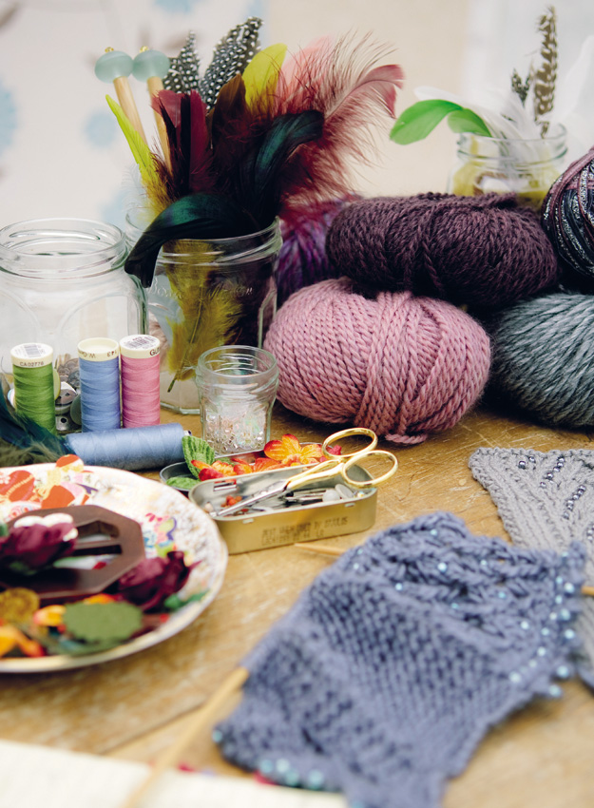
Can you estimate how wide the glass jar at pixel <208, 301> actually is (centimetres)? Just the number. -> 9.4
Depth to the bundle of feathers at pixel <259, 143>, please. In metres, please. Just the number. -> 0.616
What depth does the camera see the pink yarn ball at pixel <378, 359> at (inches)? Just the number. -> 23.9
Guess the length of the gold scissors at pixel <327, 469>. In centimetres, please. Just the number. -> 9.1
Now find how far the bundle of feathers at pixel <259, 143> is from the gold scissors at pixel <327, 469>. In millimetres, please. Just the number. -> 178
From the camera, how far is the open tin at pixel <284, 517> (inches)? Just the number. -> 21.6
